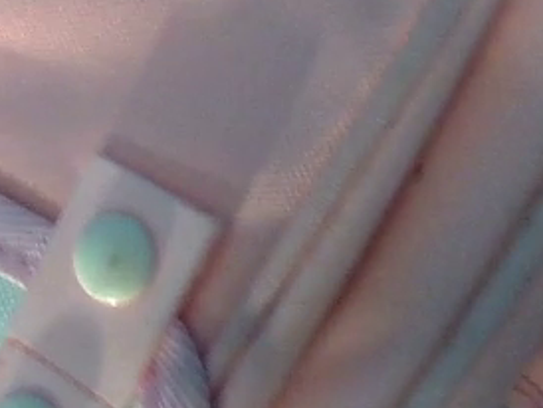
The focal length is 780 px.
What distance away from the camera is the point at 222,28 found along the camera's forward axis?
0.114m

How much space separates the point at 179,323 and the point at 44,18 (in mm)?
52

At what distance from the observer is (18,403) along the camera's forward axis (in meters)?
0.113

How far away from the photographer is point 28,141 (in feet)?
0.401

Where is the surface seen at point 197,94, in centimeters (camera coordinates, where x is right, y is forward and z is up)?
(-1.1, 11.4, 1.6)

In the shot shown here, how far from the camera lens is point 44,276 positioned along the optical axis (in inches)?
4.59

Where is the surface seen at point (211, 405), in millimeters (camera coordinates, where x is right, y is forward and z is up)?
(-9, 110, -29)

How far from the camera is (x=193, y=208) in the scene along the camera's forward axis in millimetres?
110

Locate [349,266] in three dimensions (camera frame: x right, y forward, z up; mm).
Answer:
(10, 109, -9)

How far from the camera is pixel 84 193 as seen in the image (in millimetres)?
115

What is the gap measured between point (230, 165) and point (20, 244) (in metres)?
0.036

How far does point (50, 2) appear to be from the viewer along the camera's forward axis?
0.120 metres

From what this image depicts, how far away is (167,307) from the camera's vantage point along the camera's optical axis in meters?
0.109

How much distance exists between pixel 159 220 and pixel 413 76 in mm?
39

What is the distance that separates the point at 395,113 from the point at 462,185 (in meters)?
0.013

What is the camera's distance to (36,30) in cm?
12.1
